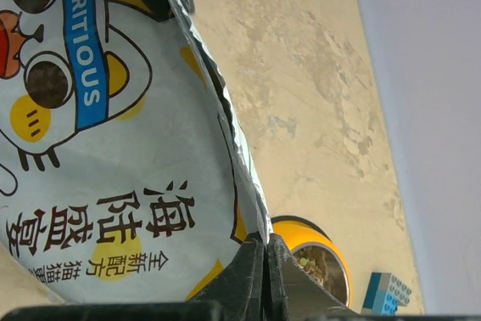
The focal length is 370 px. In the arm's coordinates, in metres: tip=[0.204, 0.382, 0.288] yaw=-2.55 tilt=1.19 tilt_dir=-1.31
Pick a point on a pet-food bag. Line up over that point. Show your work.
Pet-food bag: at (104, 154)
Spot straight below the gripper: (90, 282)
Error right in the image ≈ -0.048 m, after correcting for the viewing angle (in raw pixels, the point is right of the landing spot)
Error up in the image ≈ 0.055 m
Image right, in the arm's axes = (cos(yaw), sin(yaw)) = (cos(-2.55), sin(-2.55)) = (-0.830, -0.558)
Image up, in the arm's axes = (-sin(yaw), cos(yaw)) = (0.558, -0.830)
Move = error right · image right + error up · image up = -0.048 · (-0.830, -0.558) + 0.055 · (0.558, -0.830) = (0.071, -0.019) m
New position = tip + move = (0.204, 0.382) + (0.071, -0.019) = (0.275, 0.363) m
Distance to move = √(0.071² + (-0.019)²) = 0.073 m
Already lined up (within 0.02 m)? 0.073 ≥ 0.02, so no
